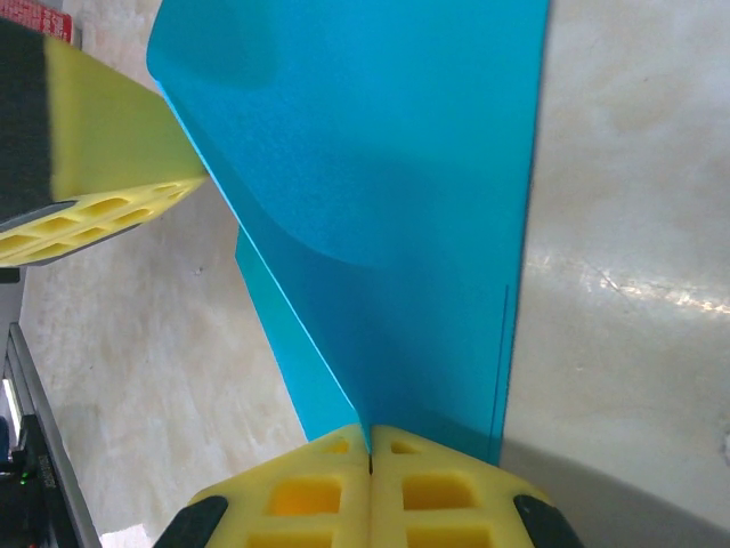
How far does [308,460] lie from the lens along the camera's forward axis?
0.244 feet

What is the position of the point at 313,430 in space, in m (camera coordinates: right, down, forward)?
(-0.015, 0.043, 0.127)

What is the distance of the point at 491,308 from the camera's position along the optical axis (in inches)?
3.40

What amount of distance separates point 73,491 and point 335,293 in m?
0.315

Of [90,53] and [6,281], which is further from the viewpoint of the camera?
[90,53]

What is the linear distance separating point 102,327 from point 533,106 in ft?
0.953

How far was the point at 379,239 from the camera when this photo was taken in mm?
95

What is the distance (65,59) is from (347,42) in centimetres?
6.0

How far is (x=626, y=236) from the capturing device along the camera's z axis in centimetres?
7.4

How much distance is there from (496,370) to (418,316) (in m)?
0.018

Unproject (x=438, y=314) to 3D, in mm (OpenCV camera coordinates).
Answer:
(15, 7, 90)

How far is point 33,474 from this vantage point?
1.137ft

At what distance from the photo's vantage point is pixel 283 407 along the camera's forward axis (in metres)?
0.139

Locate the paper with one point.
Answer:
(388,171)

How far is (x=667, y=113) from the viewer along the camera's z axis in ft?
0.233

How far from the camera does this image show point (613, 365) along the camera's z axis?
74 mm

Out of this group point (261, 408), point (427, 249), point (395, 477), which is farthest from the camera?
point (261, 408)

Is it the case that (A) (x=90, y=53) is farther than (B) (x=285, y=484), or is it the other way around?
(A) (x=90, y=53)
